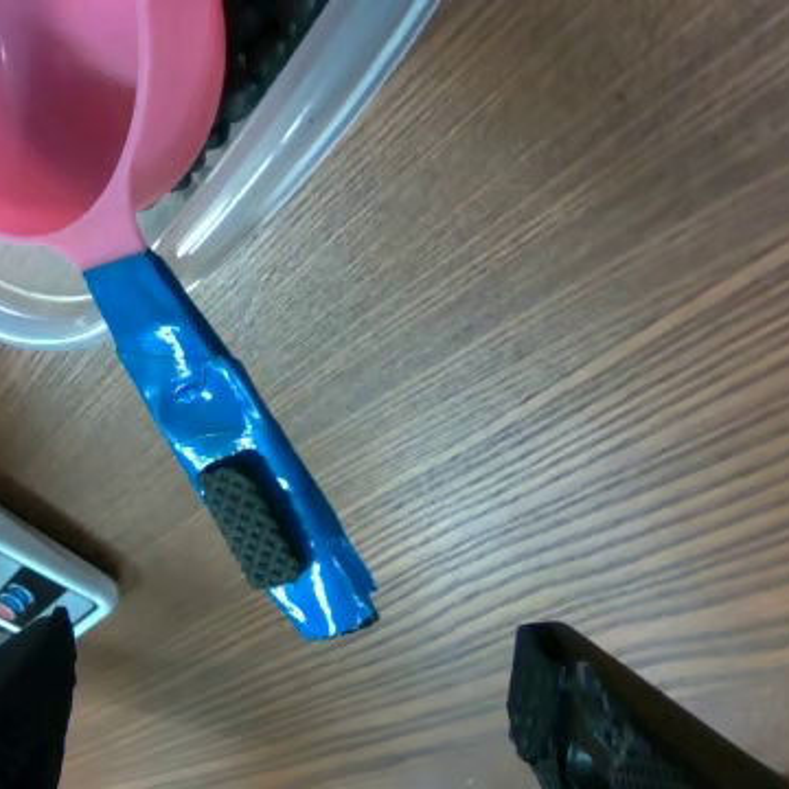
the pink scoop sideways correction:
Left by 5.6 centimetres
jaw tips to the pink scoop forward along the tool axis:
9.5 centimetres
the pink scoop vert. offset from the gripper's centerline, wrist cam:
Up by 6.6 centimetres
